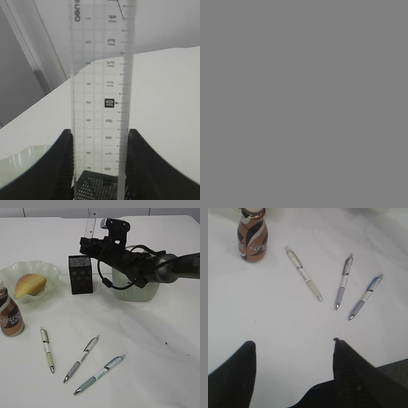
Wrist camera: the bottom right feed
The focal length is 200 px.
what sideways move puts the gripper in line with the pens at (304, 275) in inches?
right 0.9
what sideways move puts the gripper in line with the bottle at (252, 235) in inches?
left 2.8
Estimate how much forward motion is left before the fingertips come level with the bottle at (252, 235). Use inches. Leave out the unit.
10.8
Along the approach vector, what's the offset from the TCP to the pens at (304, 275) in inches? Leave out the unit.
13.6
